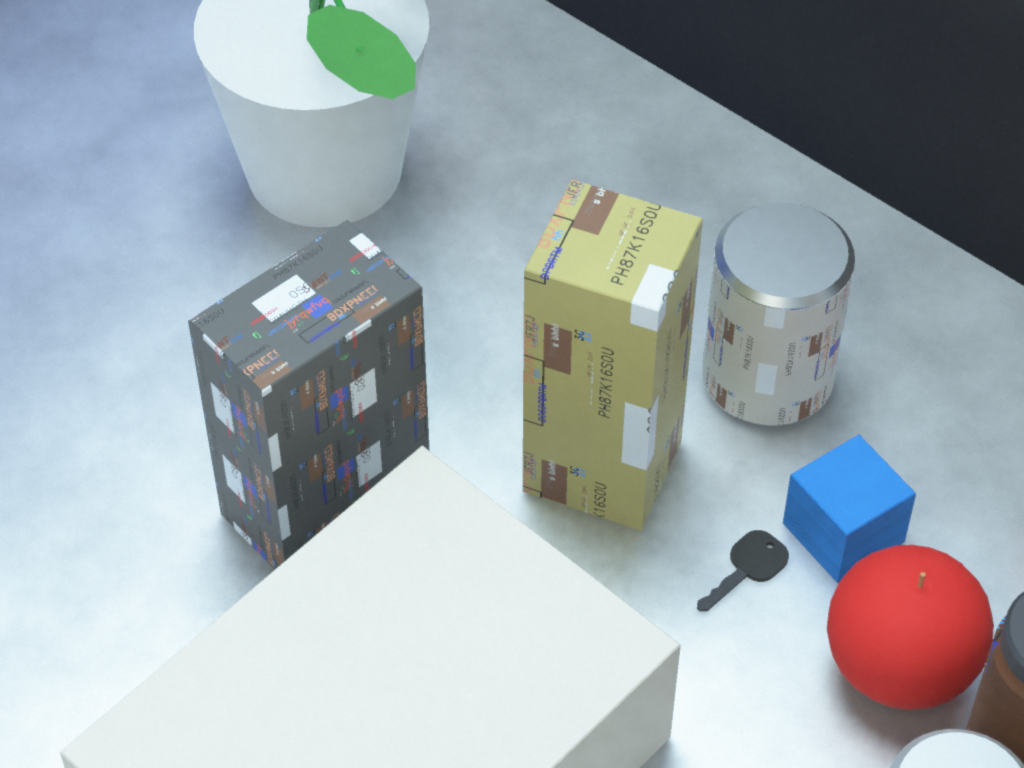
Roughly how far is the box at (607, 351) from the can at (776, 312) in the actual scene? Measured in 3D, the distance from the box at (607, 351) to the can at (776, 312) is 12 centimeters.
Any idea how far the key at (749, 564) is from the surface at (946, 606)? Straight-line distance, the key at (749, 564) to the surface at (946, 606): 13 centimeters.
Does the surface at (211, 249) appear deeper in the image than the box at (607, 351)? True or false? True.
